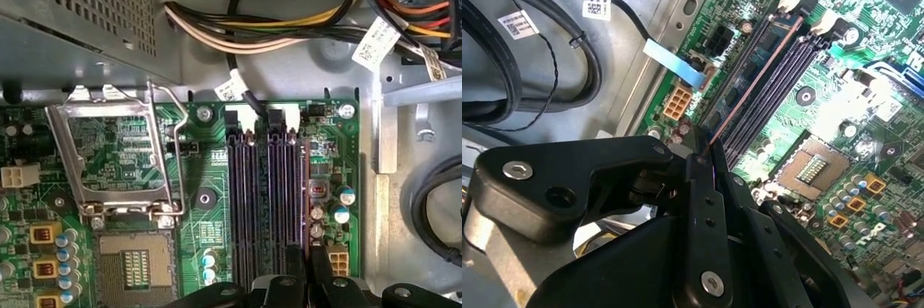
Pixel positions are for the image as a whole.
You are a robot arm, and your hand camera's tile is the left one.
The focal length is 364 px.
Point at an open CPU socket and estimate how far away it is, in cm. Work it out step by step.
Pixel: (134, 268)
Opposite edges: (96, 271), (173, 268)
Size in pixels = √((173 - 96)² + (271 - 268)²) = 77 px
Physical size ≈ 4.0 cm
Distance = focal length · physical size / size in pixels = 364 · 4.0 / 77 = 18.9 cm
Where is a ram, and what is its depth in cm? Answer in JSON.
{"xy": [306, 198], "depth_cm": 18.0}
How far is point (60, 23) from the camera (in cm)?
8.1
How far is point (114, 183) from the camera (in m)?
0.185
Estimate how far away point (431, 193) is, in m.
0.208
